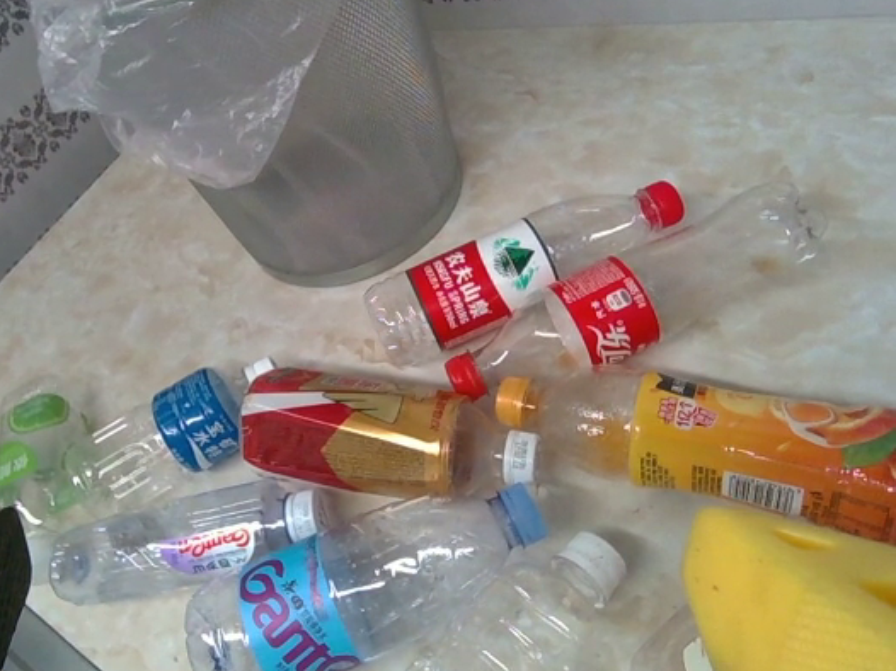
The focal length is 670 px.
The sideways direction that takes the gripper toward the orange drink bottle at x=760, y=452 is right.
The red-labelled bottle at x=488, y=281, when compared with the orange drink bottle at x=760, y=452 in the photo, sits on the left.
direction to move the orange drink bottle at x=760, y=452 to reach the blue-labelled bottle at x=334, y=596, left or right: left
